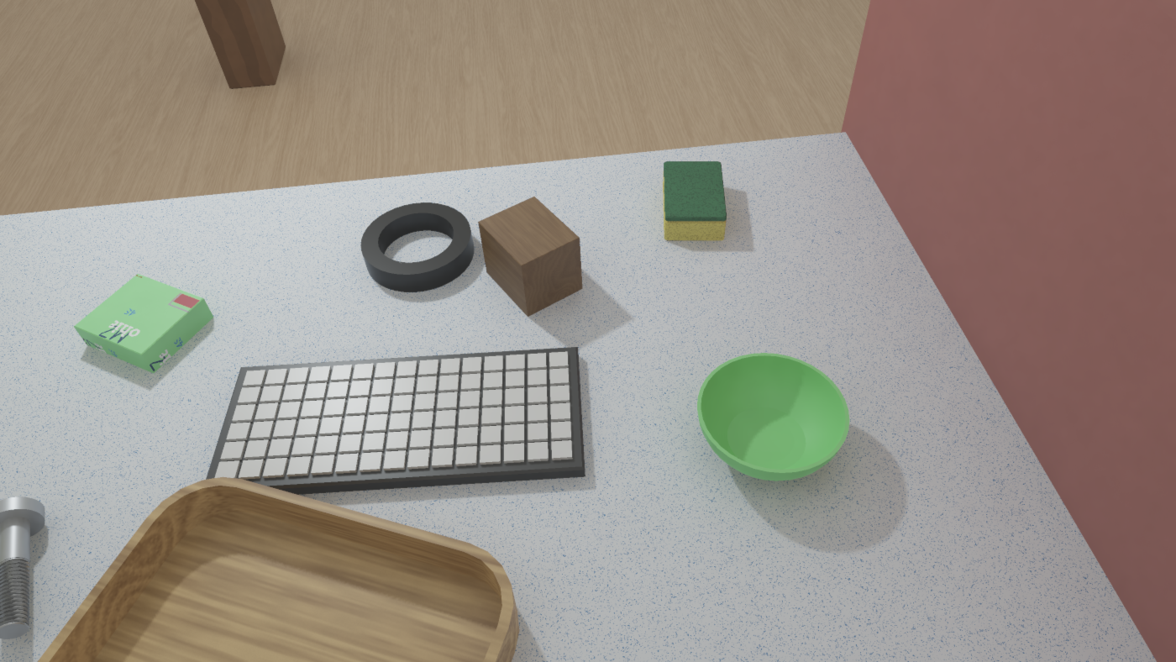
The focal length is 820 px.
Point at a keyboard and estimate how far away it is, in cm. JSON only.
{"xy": [405, 422], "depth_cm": 67.6}
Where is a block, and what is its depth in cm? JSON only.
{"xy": [532, 255], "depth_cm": 73.6}
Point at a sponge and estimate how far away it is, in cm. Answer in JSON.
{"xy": [694, 201], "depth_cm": 83.5}
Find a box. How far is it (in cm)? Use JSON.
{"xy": [144, 323], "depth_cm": 75.1}
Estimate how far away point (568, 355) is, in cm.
72.3
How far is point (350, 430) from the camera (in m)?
0.672
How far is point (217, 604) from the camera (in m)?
0.589
